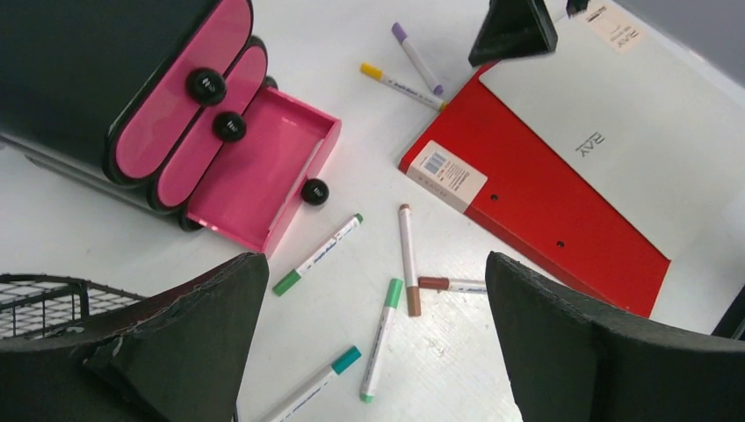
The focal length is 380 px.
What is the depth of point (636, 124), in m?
0.471
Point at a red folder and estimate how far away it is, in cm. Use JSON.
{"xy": [536, 206], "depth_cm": 42.6}
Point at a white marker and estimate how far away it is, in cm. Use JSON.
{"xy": [368, 389], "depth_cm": 36.3}
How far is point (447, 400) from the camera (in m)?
0.371
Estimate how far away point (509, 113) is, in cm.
47.1
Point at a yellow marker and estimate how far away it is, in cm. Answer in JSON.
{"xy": [368, 69], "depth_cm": 49.3}
